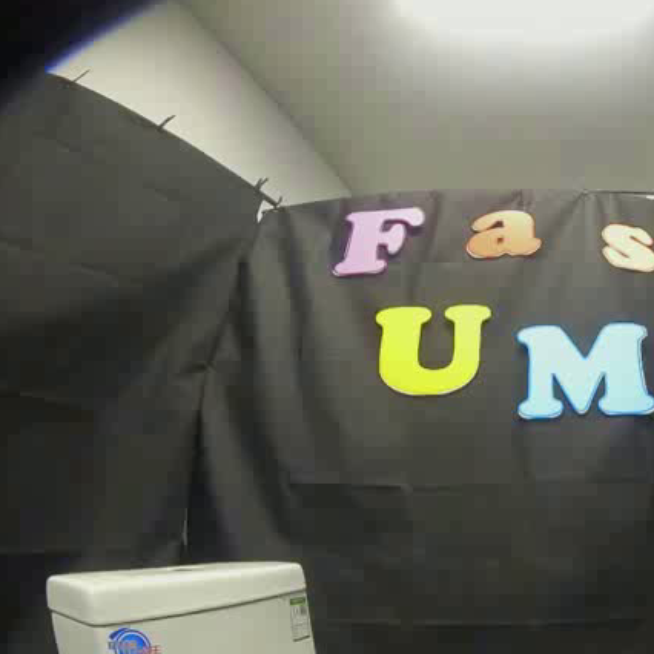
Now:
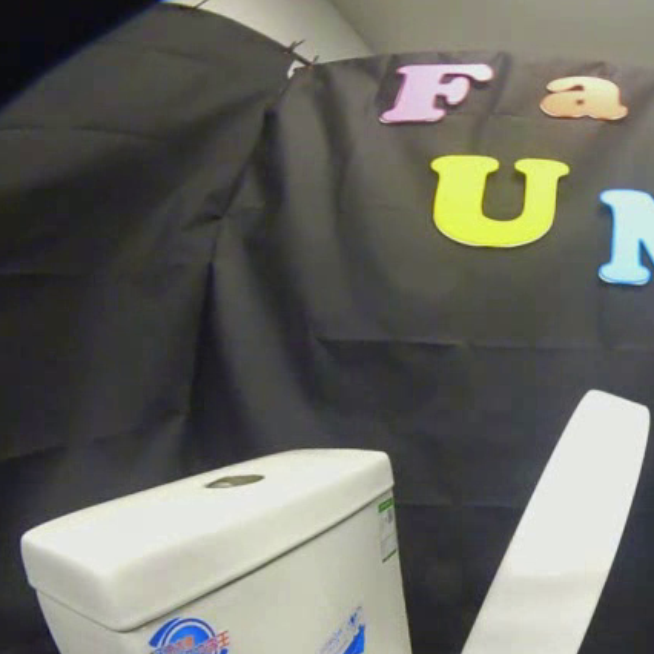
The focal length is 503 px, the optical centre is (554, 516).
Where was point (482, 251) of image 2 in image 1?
[420, 399]
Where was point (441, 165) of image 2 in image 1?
[384, 317]
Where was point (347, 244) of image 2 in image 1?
[311, 397]
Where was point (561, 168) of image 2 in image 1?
[483, 311]
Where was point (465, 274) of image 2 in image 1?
[406, 421]
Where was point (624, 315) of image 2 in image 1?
[542, 448]
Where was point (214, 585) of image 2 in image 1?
[156, 615]
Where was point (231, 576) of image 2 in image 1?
[168, 613]
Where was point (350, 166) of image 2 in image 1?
[309, 319]
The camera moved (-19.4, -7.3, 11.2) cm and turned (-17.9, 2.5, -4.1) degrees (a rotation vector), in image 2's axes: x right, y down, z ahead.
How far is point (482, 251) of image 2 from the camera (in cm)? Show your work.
Match in image 1: (420, 399)
Lens distortion: too large to triangulate
Depth by eye ≈ 87.7 cm
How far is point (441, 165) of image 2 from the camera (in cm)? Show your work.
Match in image 1: (384, 317)
Lens distortion: too large to triangulate
Depth by eye ≈ 81.1 cm
